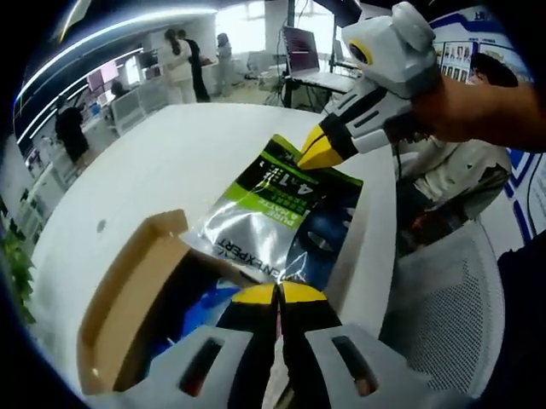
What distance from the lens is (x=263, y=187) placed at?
0.174 m

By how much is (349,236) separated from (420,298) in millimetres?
157

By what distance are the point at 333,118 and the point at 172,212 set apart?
0.208 m

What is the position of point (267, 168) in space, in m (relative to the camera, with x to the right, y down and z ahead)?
(-0.013, -0.037, 0.188)

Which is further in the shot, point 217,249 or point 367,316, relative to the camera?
point 367,316

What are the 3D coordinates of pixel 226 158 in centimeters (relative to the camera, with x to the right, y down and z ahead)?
(-12.9, -10.8, 41.5)

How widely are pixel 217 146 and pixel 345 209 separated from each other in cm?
40.3

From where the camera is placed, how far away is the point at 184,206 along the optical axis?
320mm

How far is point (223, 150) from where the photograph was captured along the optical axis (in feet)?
1.442

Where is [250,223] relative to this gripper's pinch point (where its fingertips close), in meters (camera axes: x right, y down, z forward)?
(-0.022, -0.033, 0.025)

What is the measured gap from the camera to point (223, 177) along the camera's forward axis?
369 mm

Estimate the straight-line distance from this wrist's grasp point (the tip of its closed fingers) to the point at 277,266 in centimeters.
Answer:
0.8

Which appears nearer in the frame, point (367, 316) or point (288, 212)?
point (288, 212)

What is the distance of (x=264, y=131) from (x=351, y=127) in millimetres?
397

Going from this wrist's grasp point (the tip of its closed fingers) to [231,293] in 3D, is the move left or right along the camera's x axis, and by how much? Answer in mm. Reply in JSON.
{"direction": "left", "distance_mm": 51}

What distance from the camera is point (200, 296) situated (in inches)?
6.69

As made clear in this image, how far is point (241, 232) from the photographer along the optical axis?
0.478ft

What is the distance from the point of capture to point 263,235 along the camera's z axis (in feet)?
0.476

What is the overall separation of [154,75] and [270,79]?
2.324m

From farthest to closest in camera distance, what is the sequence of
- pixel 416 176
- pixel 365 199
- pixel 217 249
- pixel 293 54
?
pixel 416 176 → pixel 293 54 → pixel 365 199 → pixel 217 249

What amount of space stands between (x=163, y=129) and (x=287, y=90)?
2.090 ft

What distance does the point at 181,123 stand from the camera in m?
0.591

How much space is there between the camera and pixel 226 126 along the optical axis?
53.5 cm

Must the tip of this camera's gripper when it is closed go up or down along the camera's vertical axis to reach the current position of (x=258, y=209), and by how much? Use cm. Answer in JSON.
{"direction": "up", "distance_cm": 4.5}

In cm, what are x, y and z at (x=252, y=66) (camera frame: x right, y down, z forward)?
(-65.6, -334.9, 345.4)

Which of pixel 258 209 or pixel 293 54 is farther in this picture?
pixel 293 54

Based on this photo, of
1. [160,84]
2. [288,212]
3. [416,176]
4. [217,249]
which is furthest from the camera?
[160,84]
